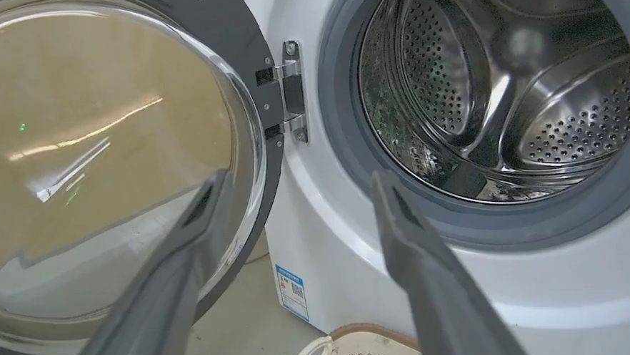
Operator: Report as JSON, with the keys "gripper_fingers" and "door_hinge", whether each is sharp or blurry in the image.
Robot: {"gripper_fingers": "blurry", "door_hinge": "sharp"}
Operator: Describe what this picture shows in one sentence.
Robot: A white front-loading washing machine stands with its round door open, seen between the two blurry grey fingers of a gripper.
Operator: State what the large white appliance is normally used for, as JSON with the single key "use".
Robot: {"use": "washing clothes"}
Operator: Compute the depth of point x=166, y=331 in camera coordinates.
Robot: roughly 2.6 in
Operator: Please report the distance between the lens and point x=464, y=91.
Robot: roughly 28.2 in
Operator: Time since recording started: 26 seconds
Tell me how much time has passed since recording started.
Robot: 26 seconds have passed since recording started.
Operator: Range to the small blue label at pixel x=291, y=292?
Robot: roughly 27.3 in
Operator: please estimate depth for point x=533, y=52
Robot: roughly 24.3 in
